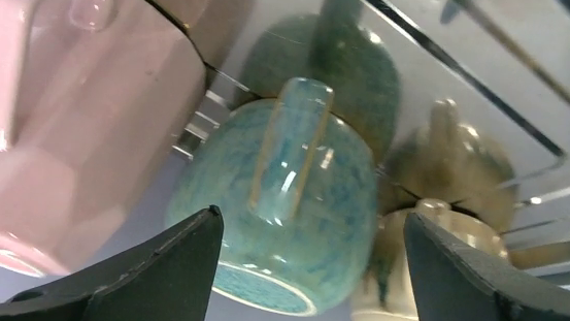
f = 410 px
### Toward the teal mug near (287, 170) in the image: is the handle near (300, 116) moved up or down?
down

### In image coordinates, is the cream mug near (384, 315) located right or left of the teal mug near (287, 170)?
right

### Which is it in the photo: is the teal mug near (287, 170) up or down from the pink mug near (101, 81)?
down

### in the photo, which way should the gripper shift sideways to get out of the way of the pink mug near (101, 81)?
right

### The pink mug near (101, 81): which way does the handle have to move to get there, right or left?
left

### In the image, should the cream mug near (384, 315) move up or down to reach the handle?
up

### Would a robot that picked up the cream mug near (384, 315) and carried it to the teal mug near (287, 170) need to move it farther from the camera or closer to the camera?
closer

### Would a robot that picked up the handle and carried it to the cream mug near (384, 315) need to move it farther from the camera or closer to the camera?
farther

